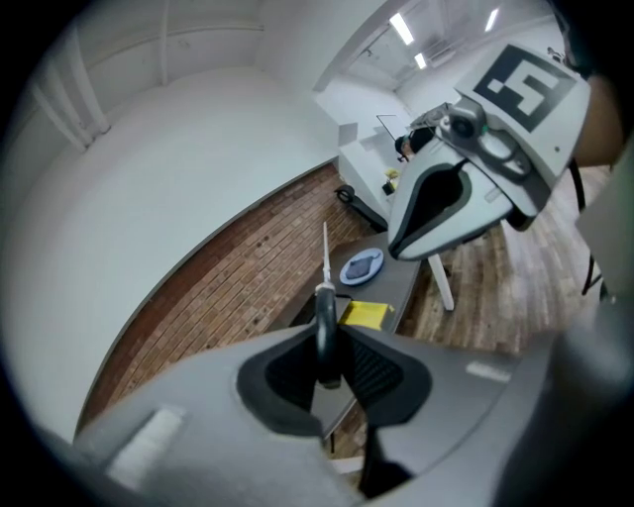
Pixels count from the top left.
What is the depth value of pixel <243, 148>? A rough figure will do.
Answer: ~88 cm
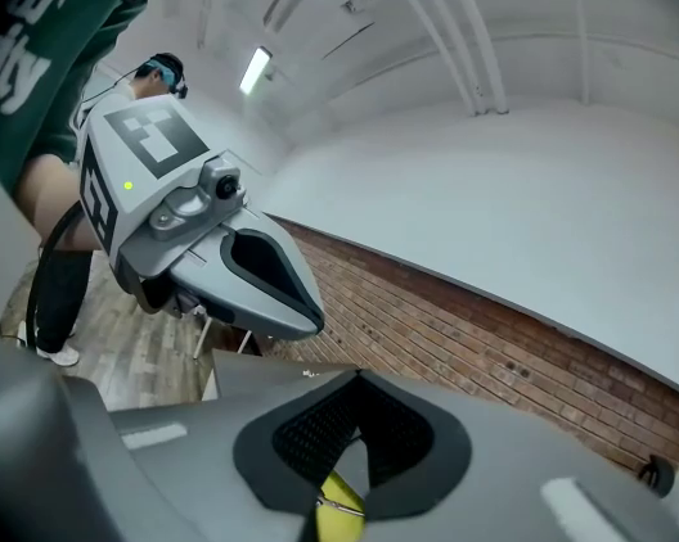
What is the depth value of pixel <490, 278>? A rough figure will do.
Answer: ~70 cm
